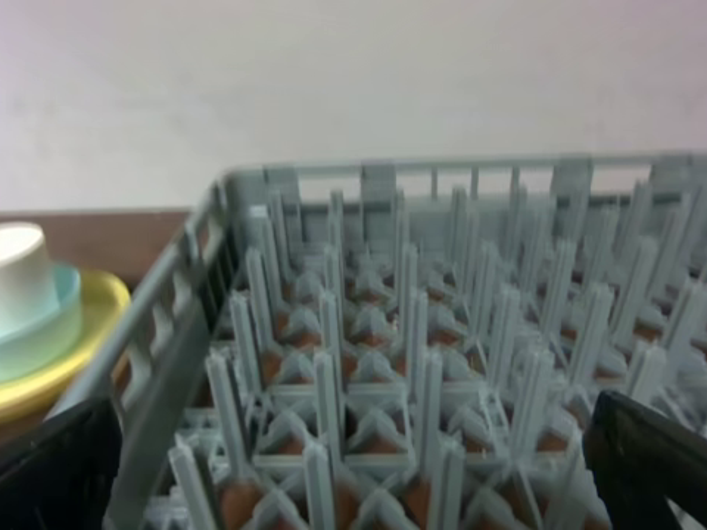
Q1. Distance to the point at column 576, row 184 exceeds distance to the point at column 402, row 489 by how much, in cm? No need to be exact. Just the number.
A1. 20

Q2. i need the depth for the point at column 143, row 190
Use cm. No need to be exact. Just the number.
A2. 63

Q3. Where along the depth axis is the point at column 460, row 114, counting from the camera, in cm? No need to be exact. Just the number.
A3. 56

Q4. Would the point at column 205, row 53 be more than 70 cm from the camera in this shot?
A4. no

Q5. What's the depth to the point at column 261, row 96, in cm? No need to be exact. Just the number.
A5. 56

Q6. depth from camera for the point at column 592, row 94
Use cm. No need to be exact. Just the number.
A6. 55

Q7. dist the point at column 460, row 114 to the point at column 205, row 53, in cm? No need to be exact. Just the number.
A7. 30

